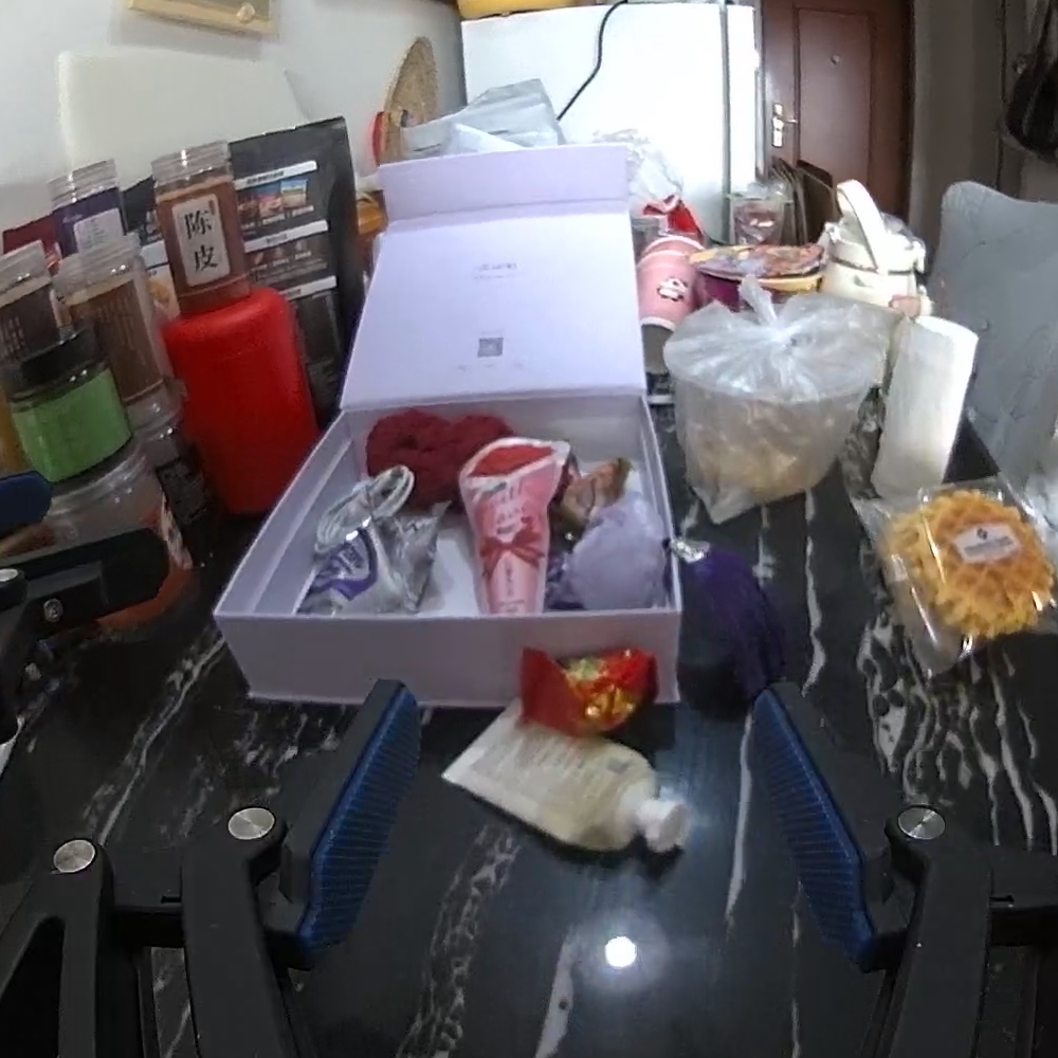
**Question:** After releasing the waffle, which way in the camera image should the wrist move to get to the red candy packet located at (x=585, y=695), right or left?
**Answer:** left

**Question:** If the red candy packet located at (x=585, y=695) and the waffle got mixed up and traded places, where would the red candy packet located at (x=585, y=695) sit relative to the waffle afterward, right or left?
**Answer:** right

